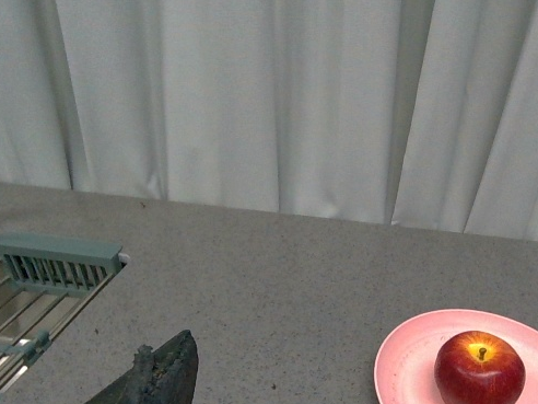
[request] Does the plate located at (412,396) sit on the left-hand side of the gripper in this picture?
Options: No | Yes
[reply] No
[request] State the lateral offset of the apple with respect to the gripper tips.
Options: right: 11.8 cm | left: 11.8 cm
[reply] right: 11.8 cm
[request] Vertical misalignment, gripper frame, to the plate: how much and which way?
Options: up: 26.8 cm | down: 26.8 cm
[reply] down: 26.8 cm
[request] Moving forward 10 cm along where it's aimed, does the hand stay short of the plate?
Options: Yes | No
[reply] Yes
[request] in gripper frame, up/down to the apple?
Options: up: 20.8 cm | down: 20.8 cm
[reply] down: 20.8 cm
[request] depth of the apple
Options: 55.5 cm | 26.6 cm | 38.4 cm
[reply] 38.4 cm
